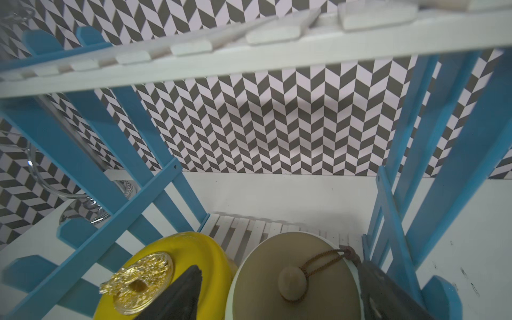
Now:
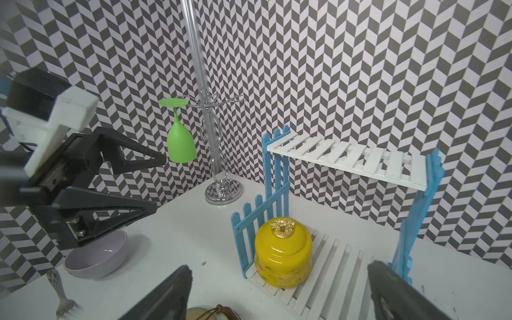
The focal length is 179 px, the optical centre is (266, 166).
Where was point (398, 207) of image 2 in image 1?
[357, 144]
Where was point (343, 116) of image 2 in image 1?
[244, 8]
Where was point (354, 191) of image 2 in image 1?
[295, 141]
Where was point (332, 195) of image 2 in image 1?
[269, 156]
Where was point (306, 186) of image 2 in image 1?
[231, 155]
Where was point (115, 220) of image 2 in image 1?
out of view
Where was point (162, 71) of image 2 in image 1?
out of view
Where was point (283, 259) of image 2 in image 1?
out of view
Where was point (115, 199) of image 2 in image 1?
moved
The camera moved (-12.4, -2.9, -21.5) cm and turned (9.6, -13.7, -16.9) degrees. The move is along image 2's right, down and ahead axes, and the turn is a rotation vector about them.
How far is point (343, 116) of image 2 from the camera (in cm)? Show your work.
Same point in image 1: (244, 8)
Lens distortion: small, but non-square pixels can throw off triangulation
Estimated depth ≈ 49.9 cm
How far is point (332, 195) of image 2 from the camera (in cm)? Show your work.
Same point in image 1: (269, 156)
Lens distortion: small
With the camera's turn undone = (269, 156) rotated by (-9.6, 13.7, 16.9) degrees = (311, 194)
Disparity in x = 311 − 332 = -21 px
Pixels from centre = 311 − 266 = 45 px
Depth = (focal length × move right − pixels from centre × move ahead) ÷ disparity = (179 × (-12.4) − 45 × (-21.5)) ÷ (-21) = (-2219.6 − (-967.5)) ÷ (-21) = -1252.1 ÷ (-21) = 59.6 cm
